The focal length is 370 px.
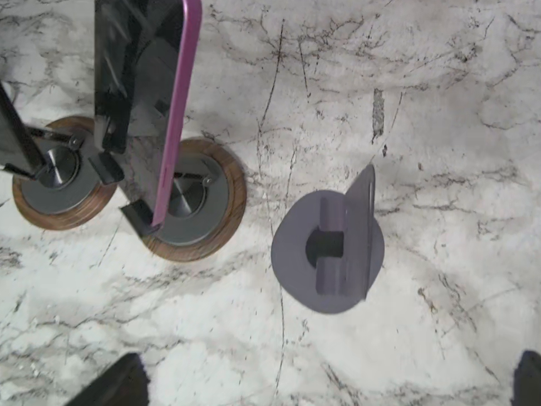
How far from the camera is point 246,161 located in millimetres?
317

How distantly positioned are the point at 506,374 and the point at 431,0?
287 mm

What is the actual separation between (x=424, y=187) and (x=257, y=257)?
14.0cm

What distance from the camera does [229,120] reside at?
1.074ft

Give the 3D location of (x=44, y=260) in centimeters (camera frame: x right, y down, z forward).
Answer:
(-17.9, 4.1, 34.1)

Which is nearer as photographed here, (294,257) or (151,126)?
(151,126)

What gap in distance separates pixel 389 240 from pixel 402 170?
53mm

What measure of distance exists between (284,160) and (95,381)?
9.14 inches

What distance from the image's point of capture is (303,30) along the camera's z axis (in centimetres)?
32.7

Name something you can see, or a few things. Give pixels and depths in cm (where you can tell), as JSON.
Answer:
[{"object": "pink-edged phone", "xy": [144, 63], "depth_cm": 17.6}, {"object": "purple stand", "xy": [329, 248]}]

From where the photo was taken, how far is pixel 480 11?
0.292 metres

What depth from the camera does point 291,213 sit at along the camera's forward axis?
29.9 cm

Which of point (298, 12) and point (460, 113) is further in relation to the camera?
point (298, 12)

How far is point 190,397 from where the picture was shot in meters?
0.294

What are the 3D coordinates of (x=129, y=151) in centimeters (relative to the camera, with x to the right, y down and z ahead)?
(-7.8, -2.9, 22.5)

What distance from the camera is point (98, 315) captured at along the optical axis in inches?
12.67

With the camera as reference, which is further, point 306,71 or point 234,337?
point 306,71

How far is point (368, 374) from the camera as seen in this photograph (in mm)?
267
